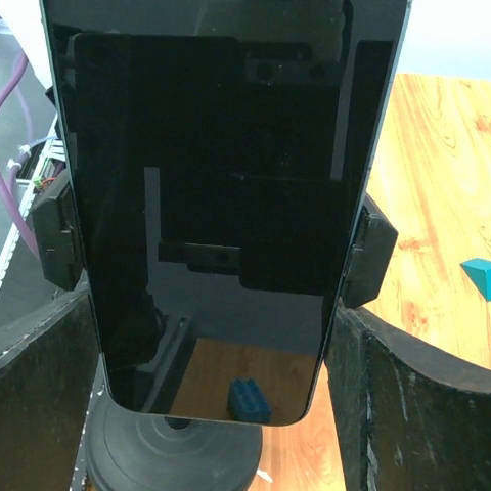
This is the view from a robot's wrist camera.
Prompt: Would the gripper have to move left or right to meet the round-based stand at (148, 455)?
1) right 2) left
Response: 2

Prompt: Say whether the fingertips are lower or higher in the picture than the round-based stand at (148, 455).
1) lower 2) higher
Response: 2

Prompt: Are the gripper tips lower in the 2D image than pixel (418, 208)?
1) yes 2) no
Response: 1

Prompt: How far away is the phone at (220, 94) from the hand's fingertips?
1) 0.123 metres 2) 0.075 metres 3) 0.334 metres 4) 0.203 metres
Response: 2

